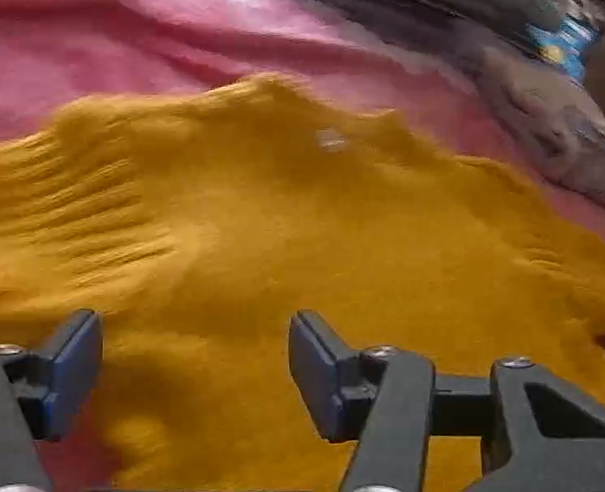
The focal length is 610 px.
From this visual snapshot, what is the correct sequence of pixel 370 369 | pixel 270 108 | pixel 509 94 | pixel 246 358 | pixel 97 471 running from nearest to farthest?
pixel 370 369 → pixel 97 471 → pixel 246 358 → pixel 270 108 → pixel 509 94

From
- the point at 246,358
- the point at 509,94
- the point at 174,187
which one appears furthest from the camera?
the point at 509,94

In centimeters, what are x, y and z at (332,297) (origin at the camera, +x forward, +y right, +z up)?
(23.2, 1.2, -2.0)

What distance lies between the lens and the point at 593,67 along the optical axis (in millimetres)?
1125

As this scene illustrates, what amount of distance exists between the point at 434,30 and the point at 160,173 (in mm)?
408

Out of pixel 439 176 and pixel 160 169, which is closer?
pixel 160 169

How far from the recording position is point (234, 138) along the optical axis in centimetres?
26.6

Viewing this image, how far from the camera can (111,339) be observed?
0.174 metres

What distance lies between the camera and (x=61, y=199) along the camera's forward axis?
0.204 m

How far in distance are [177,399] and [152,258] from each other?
51 mm

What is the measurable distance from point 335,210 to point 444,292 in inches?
2.39

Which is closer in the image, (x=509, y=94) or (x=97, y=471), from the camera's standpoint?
(x=97, y=471)

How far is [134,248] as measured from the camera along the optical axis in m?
0.200

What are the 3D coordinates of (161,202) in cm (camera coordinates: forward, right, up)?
(22.3, -5.3, 1.6)

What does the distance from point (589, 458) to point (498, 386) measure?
0.023m

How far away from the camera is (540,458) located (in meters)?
0.072

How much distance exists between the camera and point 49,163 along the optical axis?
21.2 centimetres

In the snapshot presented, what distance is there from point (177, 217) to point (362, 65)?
0.266m

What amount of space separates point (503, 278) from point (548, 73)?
1.140 ft

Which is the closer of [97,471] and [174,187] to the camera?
[97,471]

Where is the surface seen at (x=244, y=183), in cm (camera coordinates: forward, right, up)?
(25.3, -2.4, 2.6)

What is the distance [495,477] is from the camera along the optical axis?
69 millimetres

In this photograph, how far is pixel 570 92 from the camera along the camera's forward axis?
54.3cm
